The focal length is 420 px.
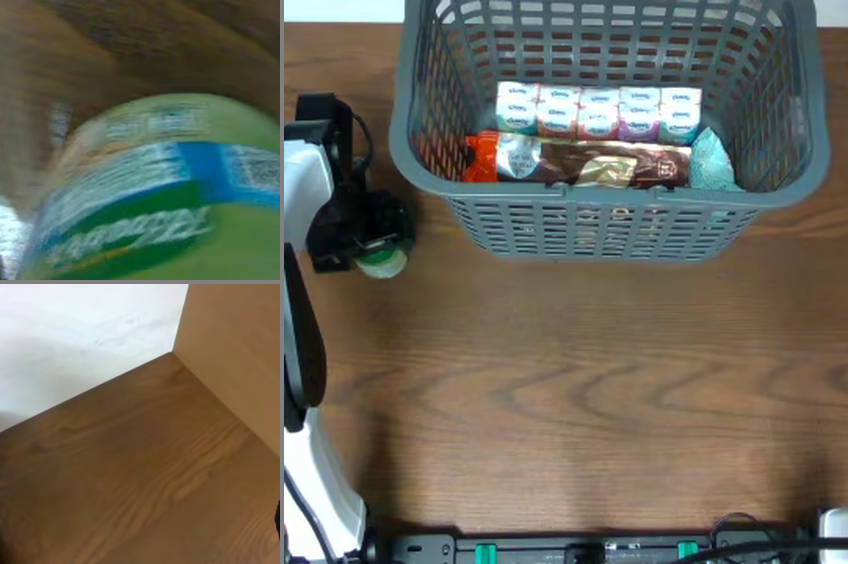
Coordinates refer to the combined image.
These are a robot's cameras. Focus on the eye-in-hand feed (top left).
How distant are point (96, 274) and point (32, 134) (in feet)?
0.178

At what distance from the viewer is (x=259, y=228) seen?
2.39 inches

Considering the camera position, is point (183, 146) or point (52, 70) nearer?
point (183, 146)

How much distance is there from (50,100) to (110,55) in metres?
0.018

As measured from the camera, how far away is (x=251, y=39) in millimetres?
92

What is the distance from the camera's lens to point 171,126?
8.1 centimetres

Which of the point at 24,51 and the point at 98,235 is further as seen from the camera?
the point at 24,51

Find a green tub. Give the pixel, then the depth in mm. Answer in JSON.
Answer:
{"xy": [195, 235], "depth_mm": 59}

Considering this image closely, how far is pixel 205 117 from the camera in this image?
0.278 ft

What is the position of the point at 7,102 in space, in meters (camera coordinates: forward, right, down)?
(0.100, -0.030, -0.009)

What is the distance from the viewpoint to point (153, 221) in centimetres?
6.2

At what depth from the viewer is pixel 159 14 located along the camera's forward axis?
0.090 meters

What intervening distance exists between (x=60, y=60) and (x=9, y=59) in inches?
0.43

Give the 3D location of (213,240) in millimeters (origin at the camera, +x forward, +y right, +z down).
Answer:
(58, 10, 14)

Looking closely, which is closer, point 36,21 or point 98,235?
point 98,235

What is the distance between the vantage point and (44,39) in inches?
3.64

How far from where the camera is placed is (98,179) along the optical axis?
7.5cm

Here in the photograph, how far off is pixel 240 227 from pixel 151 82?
4.6 cm
